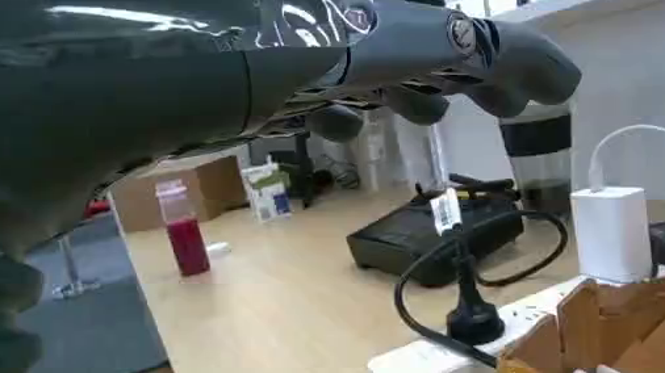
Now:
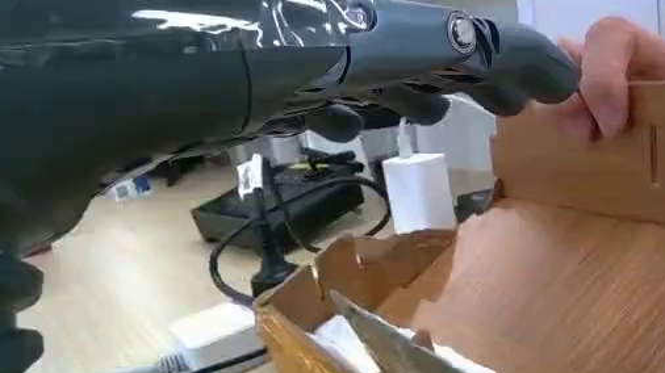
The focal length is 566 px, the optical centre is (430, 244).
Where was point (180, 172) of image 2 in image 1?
[314, 194]
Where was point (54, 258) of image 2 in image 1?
[216, 279]
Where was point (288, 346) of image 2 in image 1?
out of view
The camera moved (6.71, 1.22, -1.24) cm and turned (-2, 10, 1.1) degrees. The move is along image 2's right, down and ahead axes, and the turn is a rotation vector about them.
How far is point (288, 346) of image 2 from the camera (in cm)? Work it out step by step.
Same point in image 1: out of view, so can't triangulate
Depth by eye ≈ 22.8 cm
